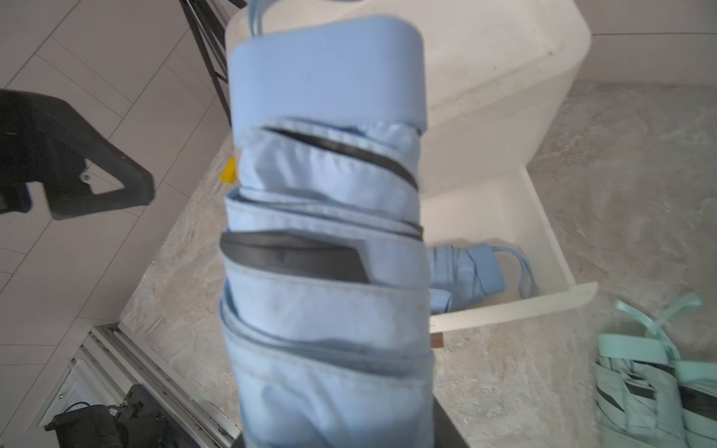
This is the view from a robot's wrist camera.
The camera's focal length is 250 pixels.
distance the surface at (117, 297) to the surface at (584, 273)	90.8 cm.
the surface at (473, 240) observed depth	31.2 cm.
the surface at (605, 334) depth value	28.5 cm.
